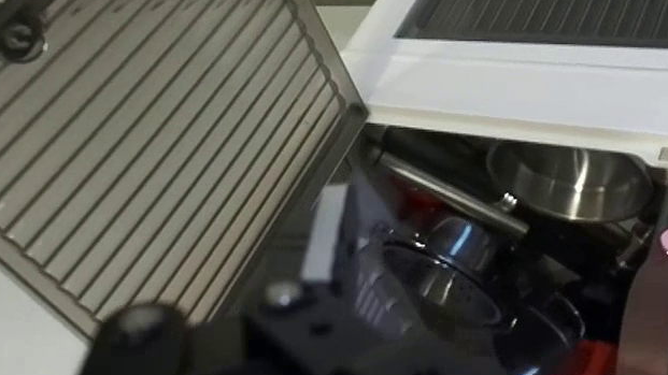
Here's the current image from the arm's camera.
> how far is the spot at (331, 116) from the spot at (658, 55) in real life
Report lengths in millimetres. Roughly is fine.
192 millimeters
> Which is farther away in this picture, the spot at (118, 138) or the spot at (250, 183)?
the spot at (250, 183)
> Depth to the handle at (648, 306), please. Report lengths in millimetres. Roughly is fine.
316 millimeters
> Please give distance of the spot at (118, 138) from the spot at (126, 12). Report lengths in millimetres. Roughly is fine.
55 millimeters
> What's the as-the-crow-flies distance from the spot at (250, 183) to the handle at (648, 306)? Report lengths in millimetres. Roughly is fine.
211 millimeters
> Can you tell how far the spot at (126, 12) is from the camera? Report lengths in millimetres. Roughly is fine.
350 millimeters
